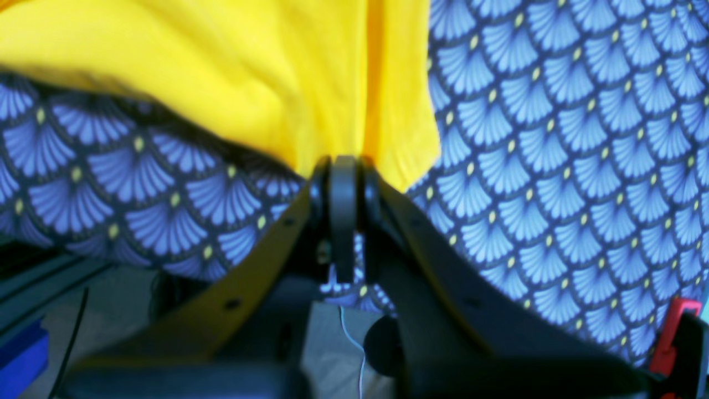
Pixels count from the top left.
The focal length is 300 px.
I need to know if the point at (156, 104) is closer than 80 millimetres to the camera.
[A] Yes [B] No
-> [B]
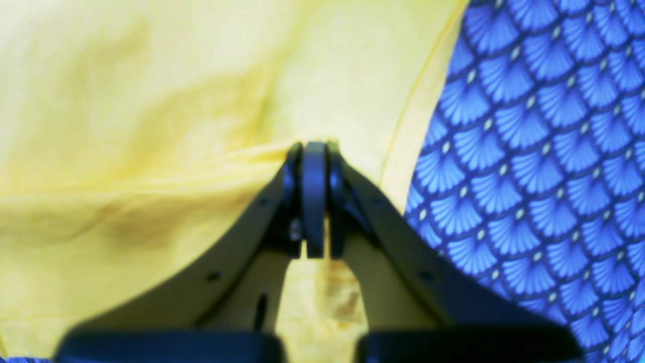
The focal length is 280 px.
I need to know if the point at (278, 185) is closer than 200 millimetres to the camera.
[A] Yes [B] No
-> [A]
